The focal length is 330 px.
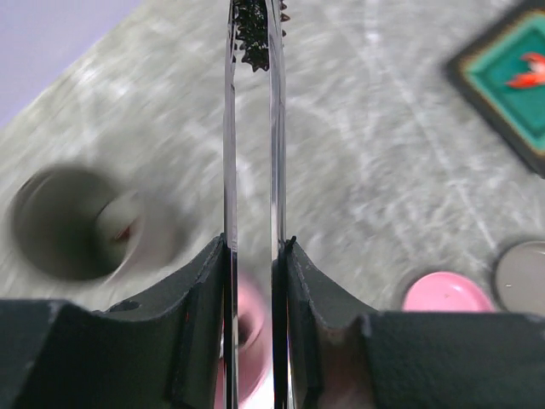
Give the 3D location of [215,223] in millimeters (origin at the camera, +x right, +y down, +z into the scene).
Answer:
(-70, 21, 421)

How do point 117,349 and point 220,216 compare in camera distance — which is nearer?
point 117,349

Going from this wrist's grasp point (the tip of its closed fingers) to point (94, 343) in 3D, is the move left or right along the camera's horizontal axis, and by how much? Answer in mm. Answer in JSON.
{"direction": "left", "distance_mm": 16}

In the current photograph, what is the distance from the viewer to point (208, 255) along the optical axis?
11.9 centimetres

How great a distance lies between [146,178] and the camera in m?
0.42

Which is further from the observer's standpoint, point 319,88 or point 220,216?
point 319,88

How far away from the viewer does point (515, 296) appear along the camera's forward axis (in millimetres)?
423

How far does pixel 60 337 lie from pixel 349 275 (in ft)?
1.35

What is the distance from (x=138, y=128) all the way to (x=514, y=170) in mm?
512

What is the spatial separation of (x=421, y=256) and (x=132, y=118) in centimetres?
41.7

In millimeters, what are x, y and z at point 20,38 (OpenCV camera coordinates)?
(-283, -190, 373)

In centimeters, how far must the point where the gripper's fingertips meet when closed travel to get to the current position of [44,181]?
22.0

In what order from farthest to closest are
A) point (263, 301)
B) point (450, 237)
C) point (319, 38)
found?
point (319, 38), point (450, 237), point (263, 301)

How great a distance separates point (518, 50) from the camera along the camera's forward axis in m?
0.47

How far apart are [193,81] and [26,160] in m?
0.23

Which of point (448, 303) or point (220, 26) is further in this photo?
point (220, 26)

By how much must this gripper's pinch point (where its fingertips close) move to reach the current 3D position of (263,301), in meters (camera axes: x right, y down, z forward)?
(-0.004, 0.098, 0.260)

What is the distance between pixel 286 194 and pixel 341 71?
0.19m

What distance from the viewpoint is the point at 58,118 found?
42.7 centimetres

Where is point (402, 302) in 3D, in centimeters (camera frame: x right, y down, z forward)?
(16.6, 12.1, 42.1)

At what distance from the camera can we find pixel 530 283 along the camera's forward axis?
0.43m

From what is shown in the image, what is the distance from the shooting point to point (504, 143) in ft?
1.51

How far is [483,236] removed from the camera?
43.9cm

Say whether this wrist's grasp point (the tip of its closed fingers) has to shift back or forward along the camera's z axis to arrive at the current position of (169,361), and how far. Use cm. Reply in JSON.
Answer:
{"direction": "back", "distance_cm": 8.9}

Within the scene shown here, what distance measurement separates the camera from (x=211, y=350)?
0.10 metres

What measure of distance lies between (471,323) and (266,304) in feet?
1.28

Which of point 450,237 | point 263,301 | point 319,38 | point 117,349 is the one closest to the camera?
point 117,349
